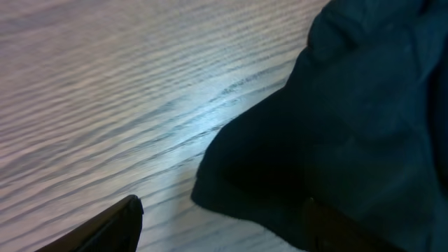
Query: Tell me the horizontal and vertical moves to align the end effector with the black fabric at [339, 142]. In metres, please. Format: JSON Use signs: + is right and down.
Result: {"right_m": 0.069, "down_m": -0.007}
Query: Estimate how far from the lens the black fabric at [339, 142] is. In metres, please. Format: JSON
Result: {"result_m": 0.133}
